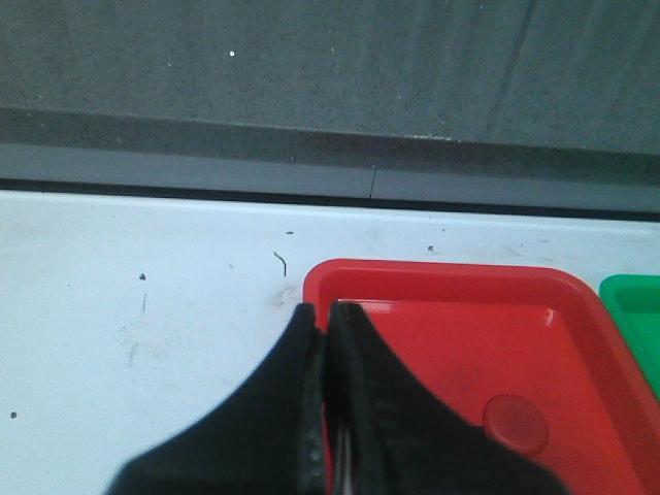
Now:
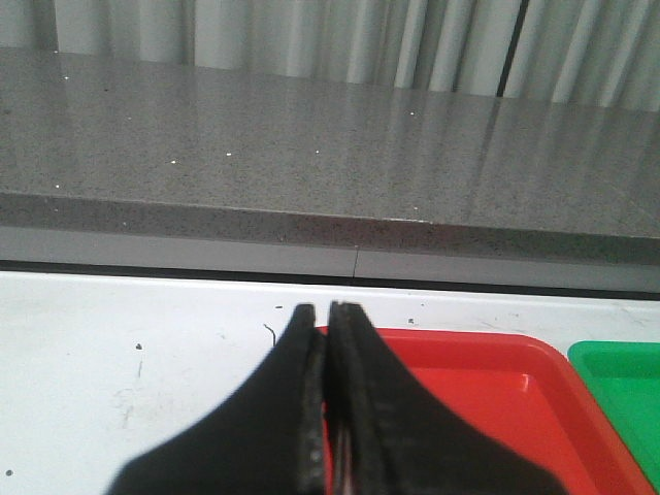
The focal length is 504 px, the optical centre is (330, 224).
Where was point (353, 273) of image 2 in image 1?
[370, 194]
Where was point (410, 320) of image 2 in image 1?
[430, 247]
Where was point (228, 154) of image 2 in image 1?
[231, 53]
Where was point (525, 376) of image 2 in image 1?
[550, 311]
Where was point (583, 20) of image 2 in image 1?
out of view
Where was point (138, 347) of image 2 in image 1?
[142, 277]
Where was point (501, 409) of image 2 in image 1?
[523, 348]
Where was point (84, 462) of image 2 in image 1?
[90, 404]
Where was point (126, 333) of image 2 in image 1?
[128, 262]
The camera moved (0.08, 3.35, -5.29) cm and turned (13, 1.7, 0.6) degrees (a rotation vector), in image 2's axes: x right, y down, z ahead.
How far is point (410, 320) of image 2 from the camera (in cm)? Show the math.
Same point in image 1: (430, 247)
Lens distortion: small
Without the rotation = (430, 247) rotated by (-13, -1.7, -0.6) degrees = (419, 363)
Parallax in y = 363 − 320 = 43 px
Pixels from centre = 363 − 224 = 139 px
Depth = (focal length × move down − pixels from centre × move ahead) ÷ parallax = (504 × 3.35 − 139 × (-5.29)) ÷ 43 = (1688.4 − (-735.31)) ÷ 43 = 2423.71 ÷ 43 = 56.4 cm
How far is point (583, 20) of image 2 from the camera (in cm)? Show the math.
Same point in image 1: out of view, so can't triangulate
Estimated depth ≈ 111.6 cm
